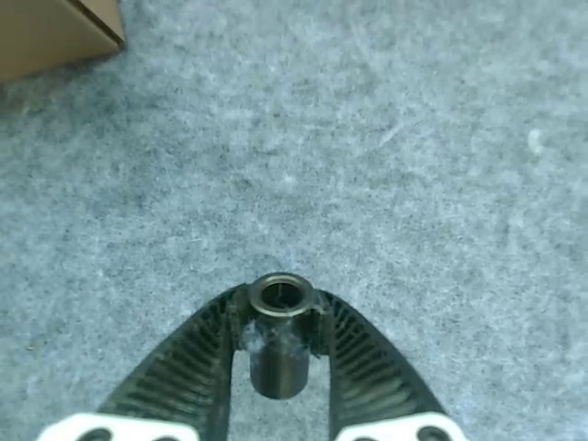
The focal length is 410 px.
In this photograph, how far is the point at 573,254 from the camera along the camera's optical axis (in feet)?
0.502

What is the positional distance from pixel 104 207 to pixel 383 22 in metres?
0.134

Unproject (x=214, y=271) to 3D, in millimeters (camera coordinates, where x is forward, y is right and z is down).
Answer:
(165, -36, 20)

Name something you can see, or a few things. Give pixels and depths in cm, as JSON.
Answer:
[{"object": "upright dark sleeve", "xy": [278, 355], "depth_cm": 11.1}]

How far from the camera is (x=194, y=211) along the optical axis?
0.167 meters

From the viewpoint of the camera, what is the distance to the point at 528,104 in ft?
0.512

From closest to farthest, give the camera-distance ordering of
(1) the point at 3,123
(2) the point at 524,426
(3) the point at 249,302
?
(3) the point at 249,302 < (2) the point at 524,426 < (1) the point at 3,123

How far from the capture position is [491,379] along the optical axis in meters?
0.154

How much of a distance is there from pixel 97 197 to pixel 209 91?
6.3cm

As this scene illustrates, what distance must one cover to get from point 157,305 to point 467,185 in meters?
0.130

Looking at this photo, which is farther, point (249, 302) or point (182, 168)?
point (182, 168)

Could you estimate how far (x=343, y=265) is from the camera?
0.160 meters

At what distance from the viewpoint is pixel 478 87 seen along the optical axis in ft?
0.518

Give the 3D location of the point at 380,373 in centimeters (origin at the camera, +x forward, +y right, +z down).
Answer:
(9.1, 1.7, 3.3)

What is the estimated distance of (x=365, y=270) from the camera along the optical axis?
15.9 cm

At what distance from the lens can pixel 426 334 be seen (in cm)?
15.6

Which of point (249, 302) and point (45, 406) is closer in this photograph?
point (249, 302)

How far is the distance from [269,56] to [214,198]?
6.1 centimetres
